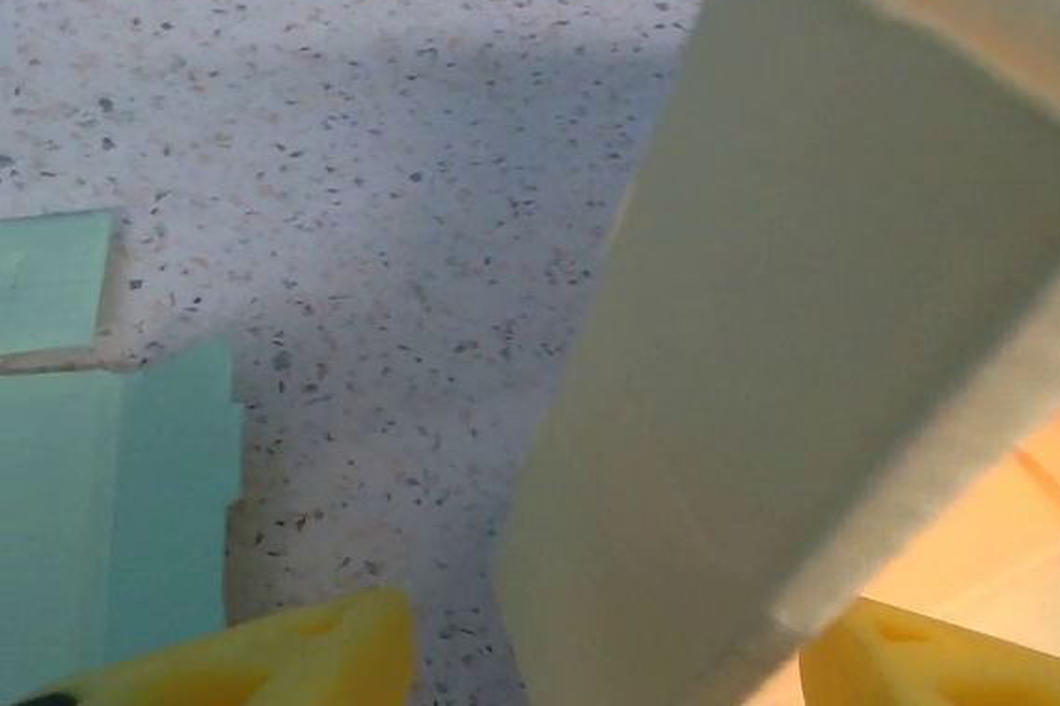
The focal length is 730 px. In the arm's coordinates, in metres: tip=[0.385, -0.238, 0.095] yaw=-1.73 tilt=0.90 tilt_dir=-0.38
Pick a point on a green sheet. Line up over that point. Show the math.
Green sheet: pixel (56, 252)
Spot straight below the gripper: (510, 644)
Offset right in the image ≈ -0.109 m
Offset up in the image ≈ 0.080 m
Image right, in the arm's axes = (cos(yaw), sin(yaw)) = (cos(-1.73), sin(-1.73)) = (-0.159, -0.987)
Image up, in the arm's axes = (-sin(yaw), cos(yaw)) = (0.987, -0.159)
Move = offset right * image right + offset up * image up = -0.109 * (-0.159, -0.987) + 0.080 * (0.987, -0.159) = (0.096, 0.095) m
Target = tip + move = (0.385, -0.238) + (0.096, 0.095) = (0.481, -0.143) m
Distance to move = sqrt(0.096^2 + 0.095^2) = 0.135 m
Lined up to begin with (within 0.02 m)? 0.135 >= 0.02, so no
